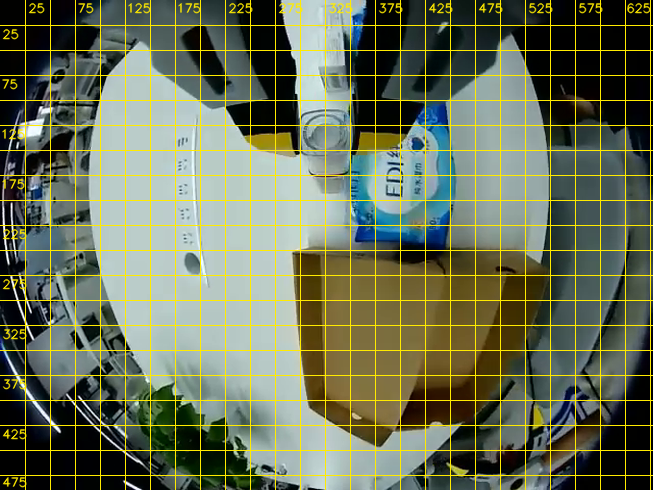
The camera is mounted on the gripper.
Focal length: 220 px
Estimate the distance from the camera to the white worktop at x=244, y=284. From where the picture was taken, the white worktop at x=244, y=284 is about 31.5 cm away.
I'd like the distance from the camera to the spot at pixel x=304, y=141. The range from the camera to the spot at pixel x=304, y=141 is 9.8 cm.
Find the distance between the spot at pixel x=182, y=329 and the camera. From the viewpoint of this photo, the spot at pixel x=182, y=329 is 38.6 cm away.
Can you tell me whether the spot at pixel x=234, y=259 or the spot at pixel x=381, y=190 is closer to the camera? Between the spot at pixel x=234, y=259 and the spot at pixel x=381, y=190, the lens is nearest to the spot at pixel x=381, y=190.
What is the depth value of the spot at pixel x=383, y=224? Seen from the camera, the spot at pixel x=383, y=224 lies at a depth of 21.8 cm.
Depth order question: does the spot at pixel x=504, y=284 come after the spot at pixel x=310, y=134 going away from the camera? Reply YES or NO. YES.
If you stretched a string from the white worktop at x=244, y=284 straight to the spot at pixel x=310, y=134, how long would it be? The segment joining the white worktop at x=244, y=284 and the spot at pixel x=310, y=134 has a length of 27.2 cm.
